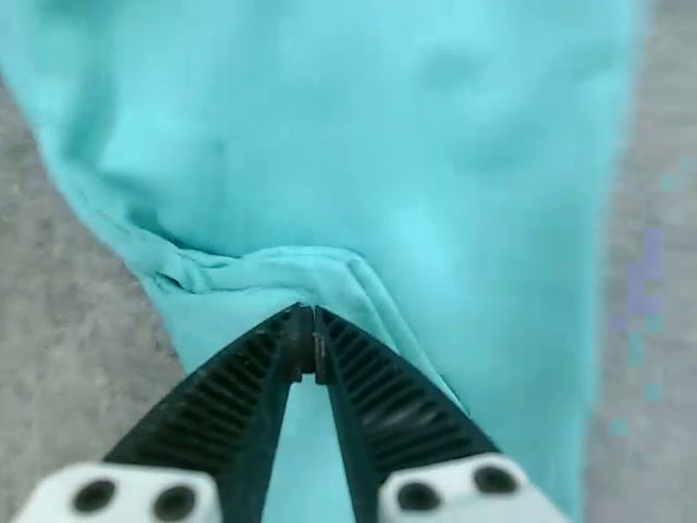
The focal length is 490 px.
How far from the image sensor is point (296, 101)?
5.07 inches

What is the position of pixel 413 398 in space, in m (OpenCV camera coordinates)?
(0.014, 0.028, 0.096)

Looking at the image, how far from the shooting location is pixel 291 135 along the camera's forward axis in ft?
0.435

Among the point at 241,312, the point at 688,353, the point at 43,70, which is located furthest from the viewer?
the point at 688,353

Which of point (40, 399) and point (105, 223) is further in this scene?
point (40, 399)

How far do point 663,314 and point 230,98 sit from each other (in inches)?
5.95

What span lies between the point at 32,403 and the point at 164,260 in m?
0.083

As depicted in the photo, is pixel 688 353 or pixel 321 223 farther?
pixel 688 353

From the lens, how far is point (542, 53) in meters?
0.126

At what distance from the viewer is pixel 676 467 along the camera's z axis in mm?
196

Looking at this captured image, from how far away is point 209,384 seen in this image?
0.324 ft

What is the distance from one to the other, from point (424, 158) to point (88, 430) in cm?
15.2

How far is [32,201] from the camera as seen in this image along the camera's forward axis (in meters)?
0.141

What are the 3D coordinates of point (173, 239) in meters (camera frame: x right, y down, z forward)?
(-0.049, -0.005, 0.144)

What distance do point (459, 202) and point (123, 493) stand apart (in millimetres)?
106

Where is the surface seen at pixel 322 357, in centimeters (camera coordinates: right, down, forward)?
(-0.5, 2.5, 11.9)

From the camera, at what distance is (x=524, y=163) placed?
0.137 m

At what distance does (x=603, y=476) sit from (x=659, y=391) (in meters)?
0.045

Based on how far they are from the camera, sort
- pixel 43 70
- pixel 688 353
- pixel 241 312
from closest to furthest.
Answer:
1. pixel 43 70
2. pixel 241 312
3. pixel 688 353

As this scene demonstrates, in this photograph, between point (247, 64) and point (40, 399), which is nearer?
point (247, 64)

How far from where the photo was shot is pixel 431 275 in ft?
0.485

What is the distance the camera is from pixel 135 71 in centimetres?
12.6

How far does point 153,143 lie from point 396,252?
7.4 cm
